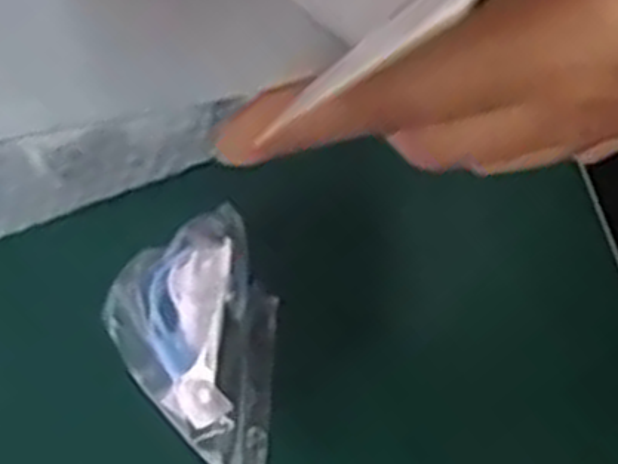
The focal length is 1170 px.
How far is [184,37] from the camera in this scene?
260 millimetres

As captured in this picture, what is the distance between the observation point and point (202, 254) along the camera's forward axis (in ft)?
1.66

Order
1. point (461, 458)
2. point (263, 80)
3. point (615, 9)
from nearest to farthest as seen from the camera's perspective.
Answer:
point (615, 9)
point (263, 80)
point (461, 458)

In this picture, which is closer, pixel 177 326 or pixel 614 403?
pixel 177 326

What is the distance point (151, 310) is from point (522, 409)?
0.772 ft

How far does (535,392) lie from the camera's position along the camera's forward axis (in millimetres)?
643

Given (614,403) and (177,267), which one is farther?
(614,403)

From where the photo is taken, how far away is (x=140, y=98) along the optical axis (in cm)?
25.4

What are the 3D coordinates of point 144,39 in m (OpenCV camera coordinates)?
(-0.035, -0.041, 0.259)

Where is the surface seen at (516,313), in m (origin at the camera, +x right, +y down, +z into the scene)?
(0.117, 0.046, 0.653)

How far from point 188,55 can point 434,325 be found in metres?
0.41

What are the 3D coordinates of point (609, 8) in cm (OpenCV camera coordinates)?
(5.3, -4.0, 20.6)

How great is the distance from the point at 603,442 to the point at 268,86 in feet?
1.44

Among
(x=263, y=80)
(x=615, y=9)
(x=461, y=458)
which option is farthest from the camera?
(x=461, y=458)

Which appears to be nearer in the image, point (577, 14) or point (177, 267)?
point (577, 14)

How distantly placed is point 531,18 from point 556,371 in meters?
0.46

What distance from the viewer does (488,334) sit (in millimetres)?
650

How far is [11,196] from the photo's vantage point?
49.7 centimetres

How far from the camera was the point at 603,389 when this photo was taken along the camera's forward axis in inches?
25.21

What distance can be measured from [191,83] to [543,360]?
0.43m

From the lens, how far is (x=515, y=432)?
63.7 cm

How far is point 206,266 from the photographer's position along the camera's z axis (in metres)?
0.50

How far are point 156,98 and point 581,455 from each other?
1.461ft
